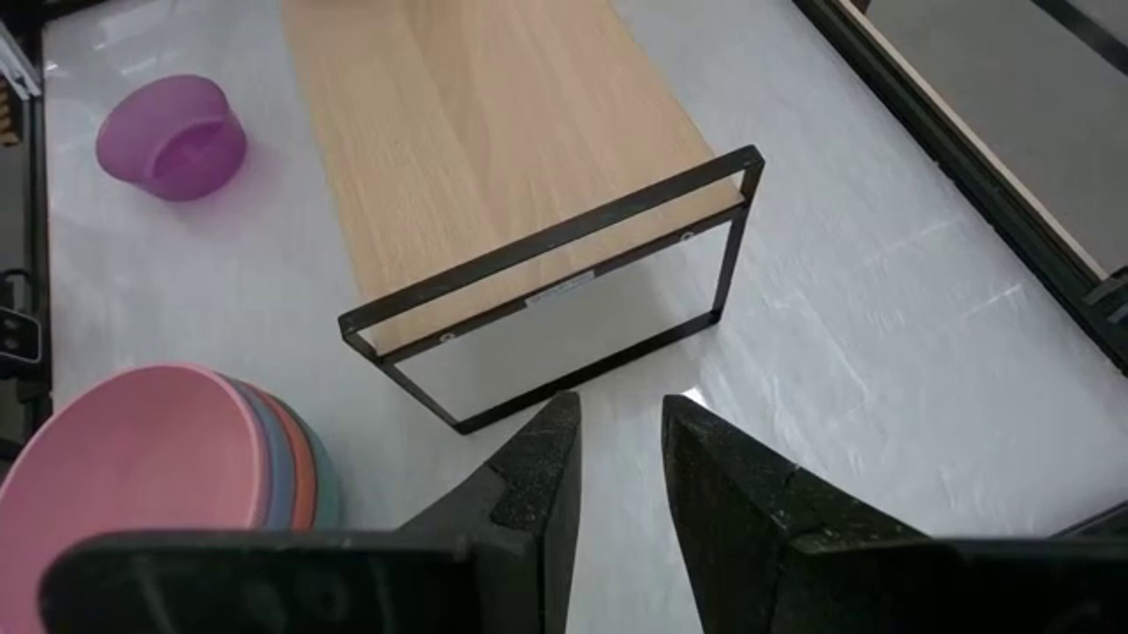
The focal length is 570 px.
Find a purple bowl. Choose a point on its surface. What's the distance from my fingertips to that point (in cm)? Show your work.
Where the fingertips would meet: at (629, 412), depth ≈ 10.9 cm
Purple bowl: at (170, 134), depth ≈ 53.4 cm
Ahead = object depth - fingertip depth = 53.4 - 10.9 = 42.5 cm
Right of the fingertips ≈ -39.6 cm
Down from the fingertips ≈ -19.0 cm
Distance = √(ahead² + right² + down²) = √(42.5² + (-39.6)² + (-19.0)²) = 61.1 cm
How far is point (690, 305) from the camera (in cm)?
42.7
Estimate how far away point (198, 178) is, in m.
0.52
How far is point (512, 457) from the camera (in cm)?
7.7
